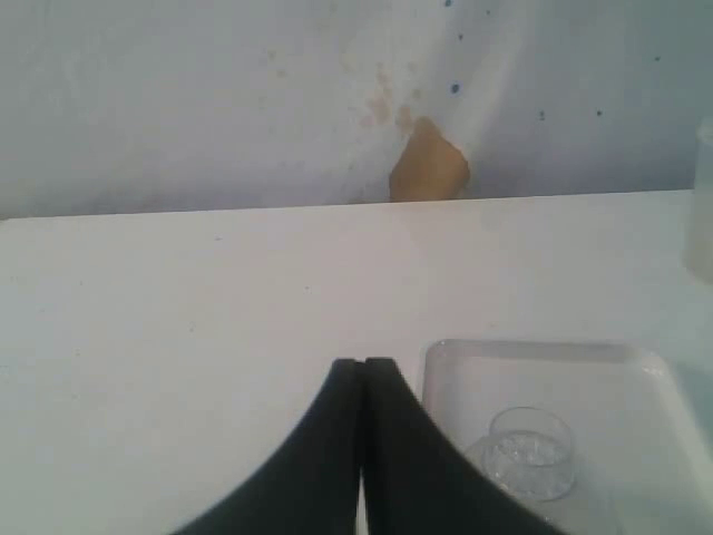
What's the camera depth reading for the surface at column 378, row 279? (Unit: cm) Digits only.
52.7
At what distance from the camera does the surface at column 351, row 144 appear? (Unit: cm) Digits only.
67.7
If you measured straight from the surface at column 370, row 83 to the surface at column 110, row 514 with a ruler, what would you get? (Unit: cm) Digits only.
49.0
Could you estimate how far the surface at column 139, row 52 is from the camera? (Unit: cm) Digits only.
62.3
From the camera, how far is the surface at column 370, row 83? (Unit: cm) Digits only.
63.6
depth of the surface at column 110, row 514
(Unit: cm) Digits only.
33.7
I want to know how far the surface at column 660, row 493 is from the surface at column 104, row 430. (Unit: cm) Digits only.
35.8
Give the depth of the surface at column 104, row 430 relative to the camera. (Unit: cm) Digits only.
39.3
